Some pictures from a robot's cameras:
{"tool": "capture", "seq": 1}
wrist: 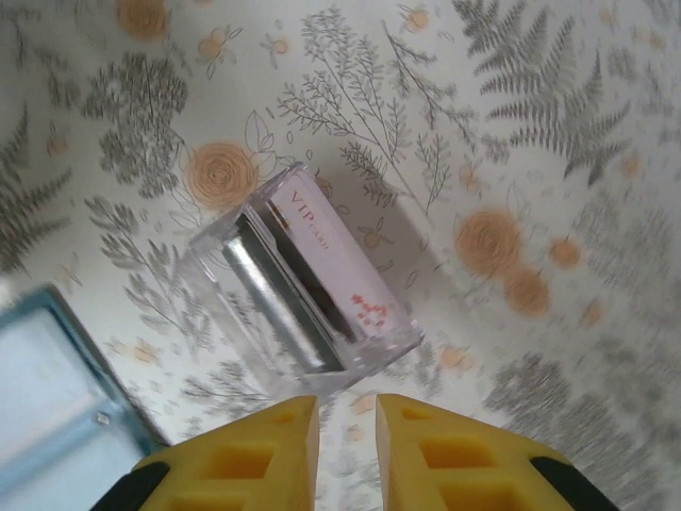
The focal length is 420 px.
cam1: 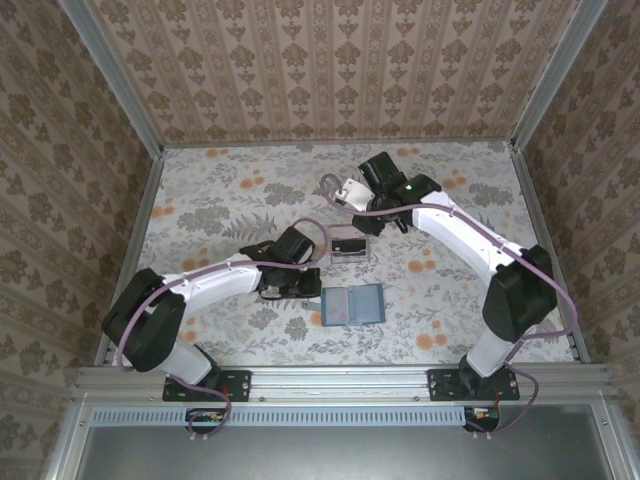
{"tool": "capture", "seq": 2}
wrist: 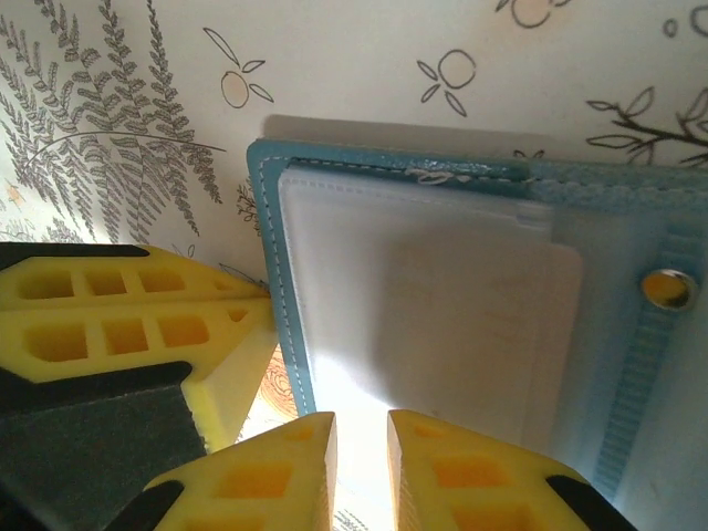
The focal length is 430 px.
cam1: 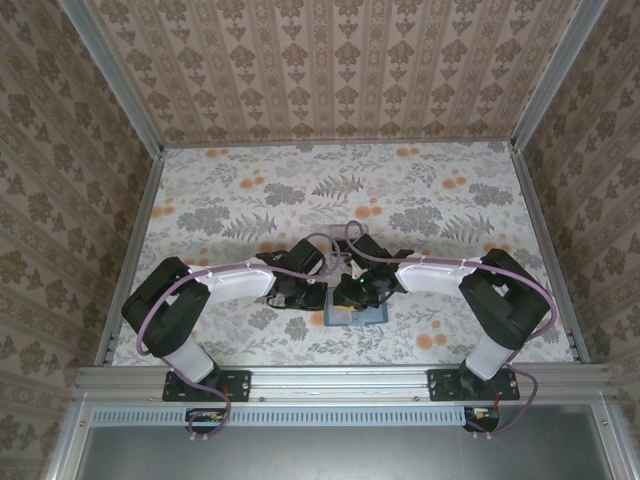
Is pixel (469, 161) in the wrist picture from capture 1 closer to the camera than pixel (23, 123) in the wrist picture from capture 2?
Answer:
Nope.
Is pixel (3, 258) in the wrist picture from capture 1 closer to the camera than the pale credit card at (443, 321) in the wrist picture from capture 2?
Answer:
Nope.
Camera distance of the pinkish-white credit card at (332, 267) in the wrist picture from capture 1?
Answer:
20.2 cm.
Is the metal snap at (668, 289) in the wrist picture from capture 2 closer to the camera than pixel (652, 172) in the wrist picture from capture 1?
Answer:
Yep.
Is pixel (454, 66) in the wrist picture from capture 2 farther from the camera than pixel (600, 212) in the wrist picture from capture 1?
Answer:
Nope.
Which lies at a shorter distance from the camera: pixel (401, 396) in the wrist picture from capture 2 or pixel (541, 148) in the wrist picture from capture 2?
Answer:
Pixel (541, 148) in the wrist picture from capture 2.
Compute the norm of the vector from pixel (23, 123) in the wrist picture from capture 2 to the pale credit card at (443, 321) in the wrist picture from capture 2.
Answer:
18.7 cm.
